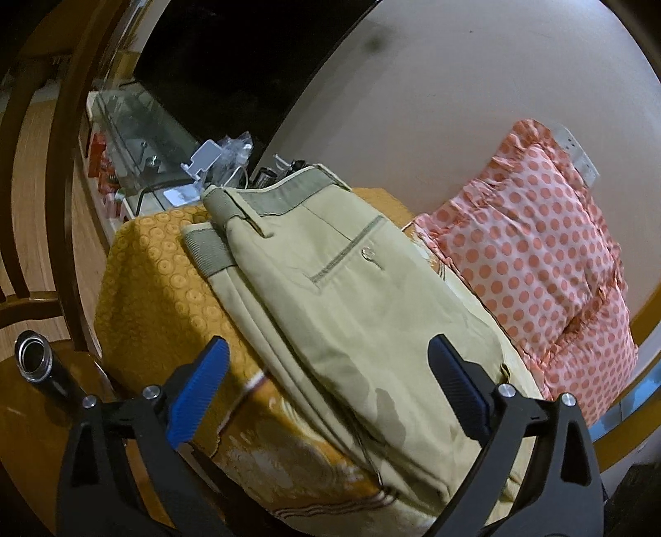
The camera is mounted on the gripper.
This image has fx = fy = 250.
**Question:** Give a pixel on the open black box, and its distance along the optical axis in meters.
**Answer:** No open black box in view, so I can't say.

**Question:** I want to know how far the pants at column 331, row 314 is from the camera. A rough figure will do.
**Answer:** It's roughly 0.15 metres from the lens.

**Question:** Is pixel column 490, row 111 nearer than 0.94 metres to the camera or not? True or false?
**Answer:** True

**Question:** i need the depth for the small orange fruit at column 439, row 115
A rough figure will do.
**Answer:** I don't see a small orange fruit.

